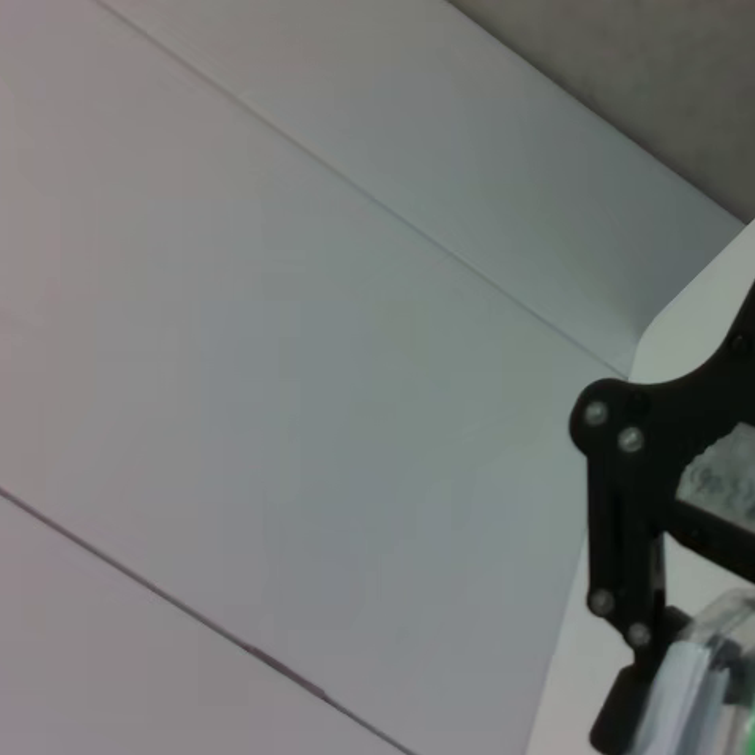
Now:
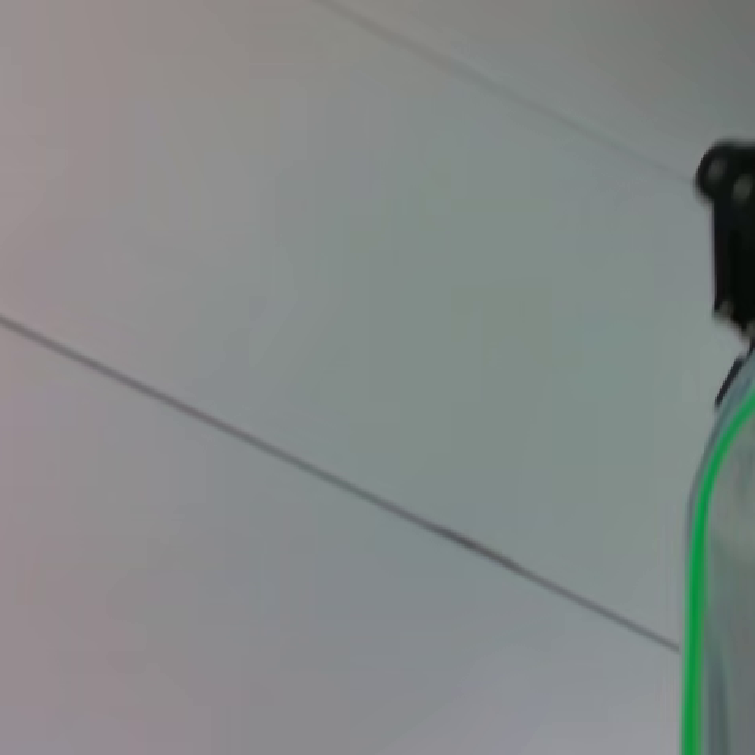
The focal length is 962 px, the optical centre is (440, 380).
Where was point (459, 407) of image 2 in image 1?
[287, 512]
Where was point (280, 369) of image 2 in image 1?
[95, 447]
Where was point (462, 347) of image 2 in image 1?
[299, 448]
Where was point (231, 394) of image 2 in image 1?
[33, 468]
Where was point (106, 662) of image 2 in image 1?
out of view
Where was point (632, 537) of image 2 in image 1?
[449, 670]
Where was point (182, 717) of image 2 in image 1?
out of view
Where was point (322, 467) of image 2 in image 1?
[124, 561]
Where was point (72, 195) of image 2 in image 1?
out of view
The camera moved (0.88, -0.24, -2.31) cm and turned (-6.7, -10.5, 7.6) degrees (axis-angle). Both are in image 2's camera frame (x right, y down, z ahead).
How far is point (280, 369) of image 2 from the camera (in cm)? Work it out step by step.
Same point in image 1: (95, 447)
Lens distortion: small
Without the rotation = (95, 447) rotated by (6.7, 10.5, -7.6) degrees = (288, 365)
Shift in x = 288 - 280 = 8 px, too small to triangulate
Depth by eye ≈ 53.7 cm
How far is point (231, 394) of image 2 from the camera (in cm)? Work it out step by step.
Same point in image 1: (33, 468)
Lens distortion: small
Without the rotation = (33, 468) rotated by (6.7, 10.5, -7.6) degrees = (236, 392)
Shift in x = 236 - 231 = 5 px, too small to triangulate
Depth by eye ≈ 52.1 cm
